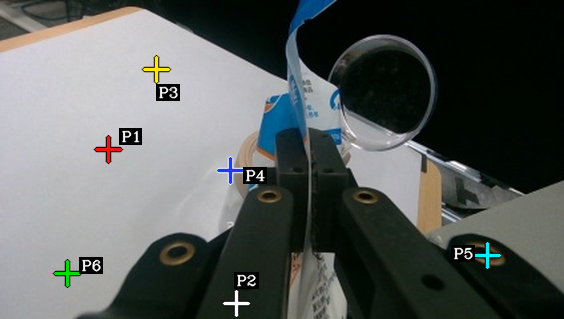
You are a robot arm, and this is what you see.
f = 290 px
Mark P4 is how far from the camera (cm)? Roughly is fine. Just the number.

31

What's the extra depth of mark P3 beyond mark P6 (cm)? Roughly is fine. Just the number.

18

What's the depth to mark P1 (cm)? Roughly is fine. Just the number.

28

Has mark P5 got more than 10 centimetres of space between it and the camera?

Nope.

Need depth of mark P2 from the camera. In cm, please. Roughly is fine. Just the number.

5

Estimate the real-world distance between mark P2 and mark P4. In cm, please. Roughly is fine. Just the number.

26

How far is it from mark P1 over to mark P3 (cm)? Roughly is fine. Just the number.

15

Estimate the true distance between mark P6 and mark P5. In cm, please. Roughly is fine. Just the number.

25

